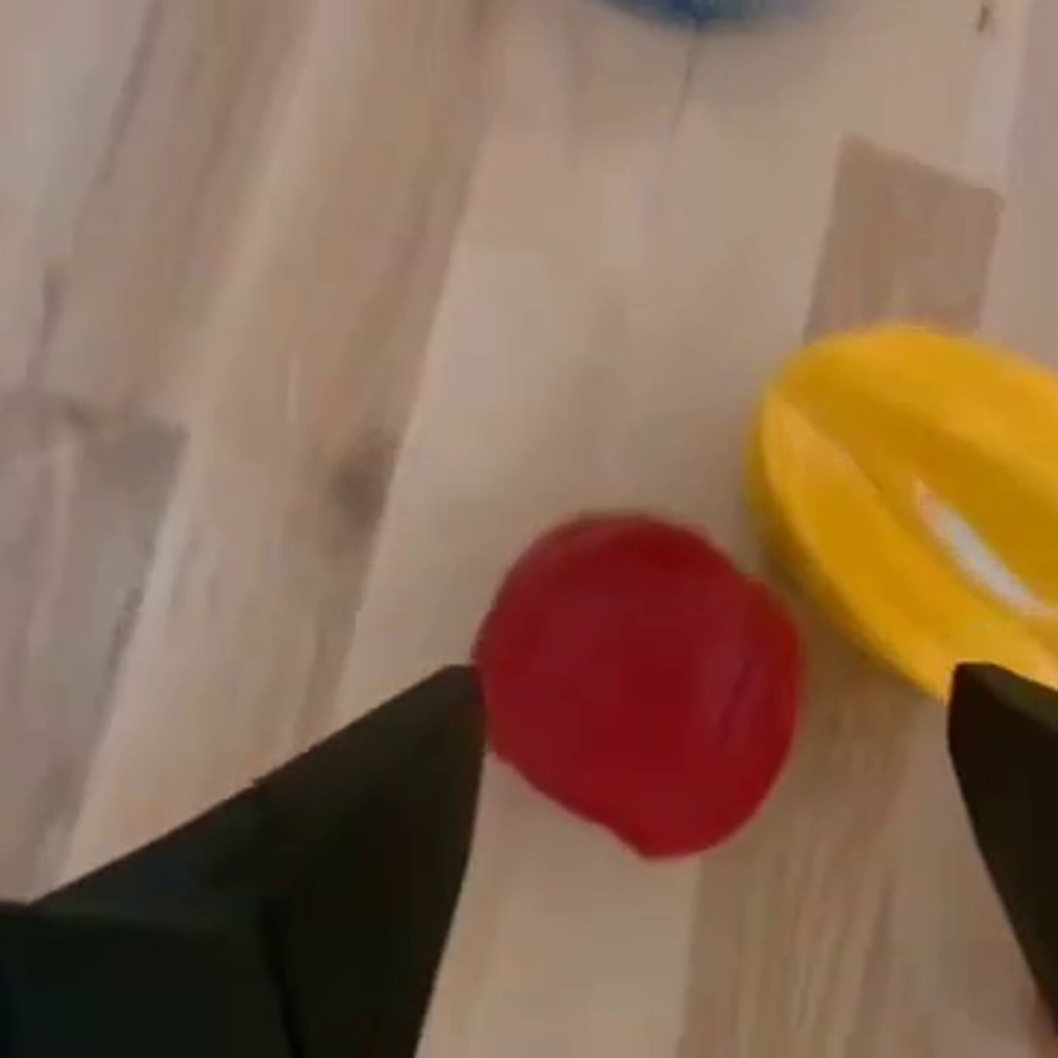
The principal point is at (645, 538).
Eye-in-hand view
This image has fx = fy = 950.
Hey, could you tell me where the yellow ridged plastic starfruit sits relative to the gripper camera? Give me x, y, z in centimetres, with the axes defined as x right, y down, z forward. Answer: 6.1, -0.4, 18.6
